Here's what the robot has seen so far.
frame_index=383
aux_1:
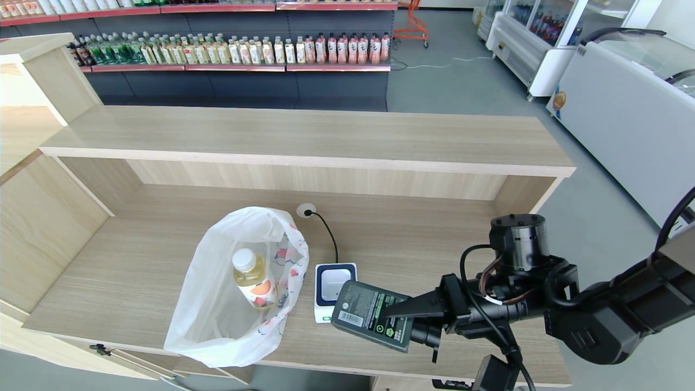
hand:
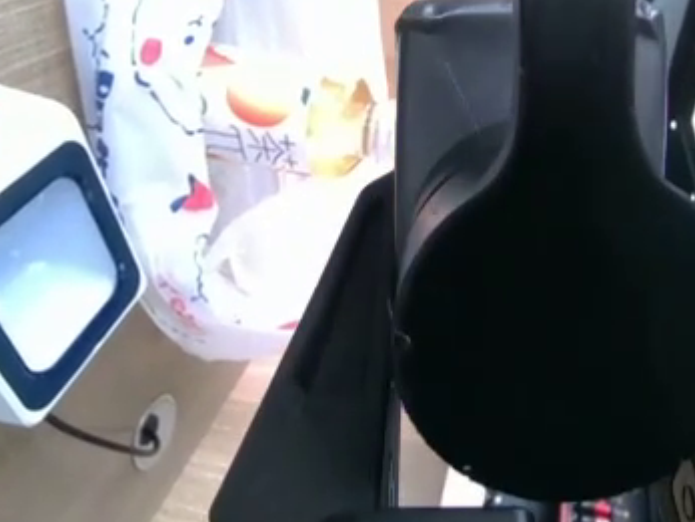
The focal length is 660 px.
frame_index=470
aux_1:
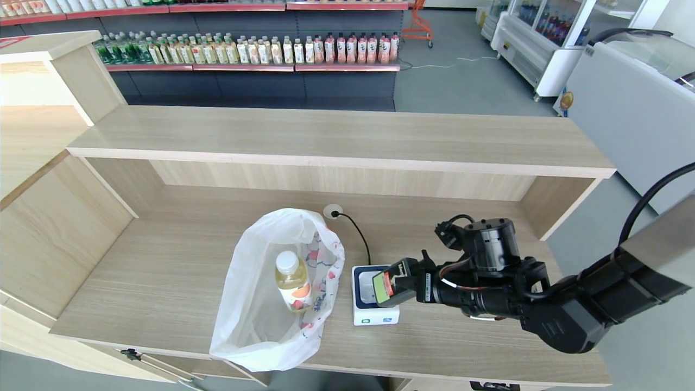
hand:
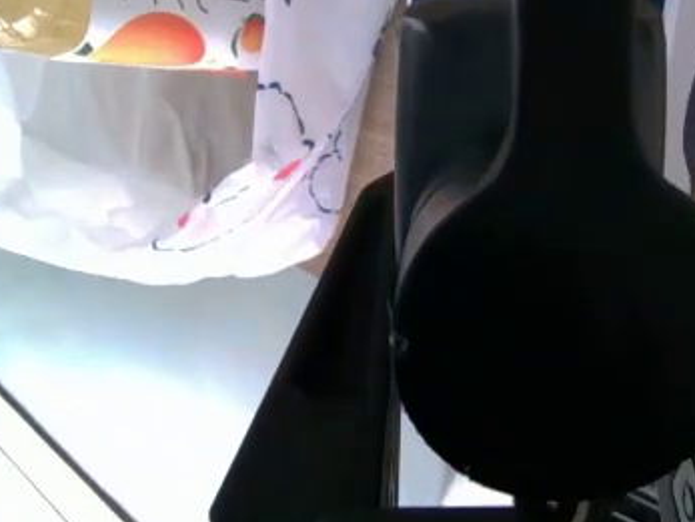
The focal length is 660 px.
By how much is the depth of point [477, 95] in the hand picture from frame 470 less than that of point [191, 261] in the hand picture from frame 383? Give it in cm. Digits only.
28.8

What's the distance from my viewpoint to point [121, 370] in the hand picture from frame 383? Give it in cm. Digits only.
48.7

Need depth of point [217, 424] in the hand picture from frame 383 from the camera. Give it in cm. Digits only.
64.6

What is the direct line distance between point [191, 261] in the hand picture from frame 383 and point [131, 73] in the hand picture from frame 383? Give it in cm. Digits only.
10.2

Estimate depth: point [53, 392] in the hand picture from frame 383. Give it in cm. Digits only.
30.2

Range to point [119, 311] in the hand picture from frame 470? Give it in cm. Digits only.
186.3

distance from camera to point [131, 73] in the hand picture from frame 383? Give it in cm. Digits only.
34.5

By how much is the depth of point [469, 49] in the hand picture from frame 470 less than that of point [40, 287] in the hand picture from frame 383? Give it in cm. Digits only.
20.5

